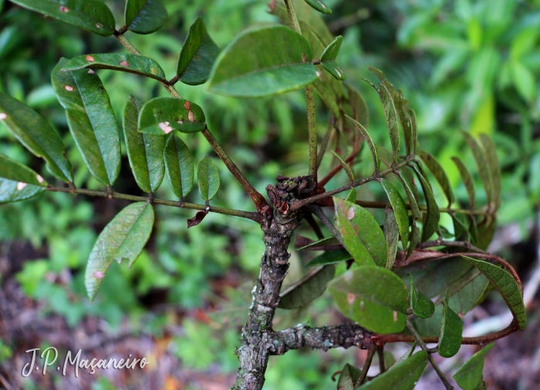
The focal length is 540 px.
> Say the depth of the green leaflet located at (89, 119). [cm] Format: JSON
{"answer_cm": 21.1}
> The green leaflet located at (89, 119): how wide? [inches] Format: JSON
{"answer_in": 0.7}
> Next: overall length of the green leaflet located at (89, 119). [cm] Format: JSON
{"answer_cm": 5.2}
